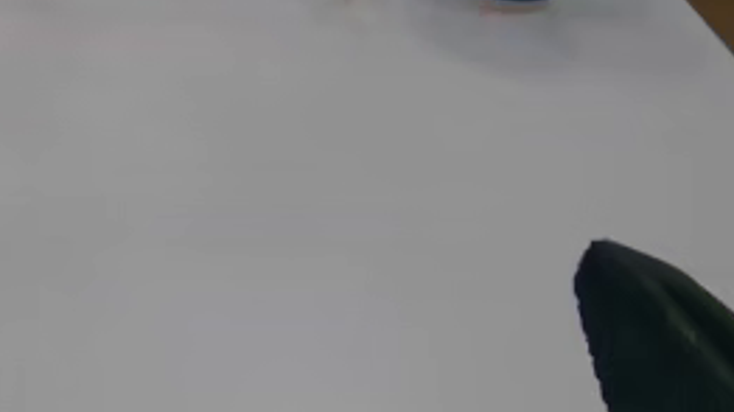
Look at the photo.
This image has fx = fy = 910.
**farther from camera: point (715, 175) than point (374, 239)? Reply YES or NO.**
YES

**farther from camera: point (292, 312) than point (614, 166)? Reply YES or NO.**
NO

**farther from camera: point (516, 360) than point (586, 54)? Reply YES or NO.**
NO

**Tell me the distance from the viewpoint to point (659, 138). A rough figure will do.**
The camera is 459 millimeters from point (659, 138).

